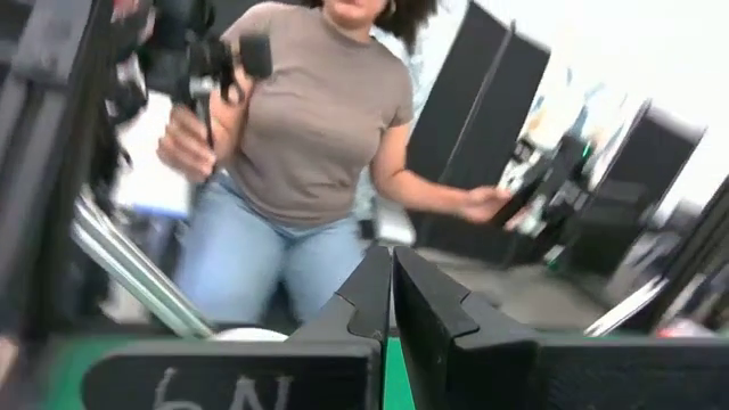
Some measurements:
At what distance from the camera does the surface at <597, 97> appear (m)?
about 2.627 m
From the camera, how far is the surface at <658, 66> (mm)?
about 2408 mm
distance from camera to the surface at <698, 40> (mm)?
about 2289 mm
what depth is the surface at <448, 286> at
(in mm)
about 78 mm
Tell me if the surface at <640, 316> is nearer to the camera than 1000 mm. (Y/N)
Y
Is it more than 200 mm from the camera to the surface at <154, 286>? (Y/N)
Y
